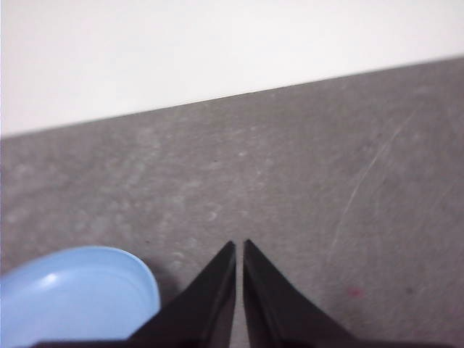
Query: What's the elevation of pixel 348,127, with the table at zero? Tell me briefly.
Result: Its height is 0 in.
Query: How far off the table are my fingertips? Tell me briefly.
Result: I'd estimate 5 in.
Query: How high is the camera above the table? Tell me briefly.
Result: It's 9 in up.
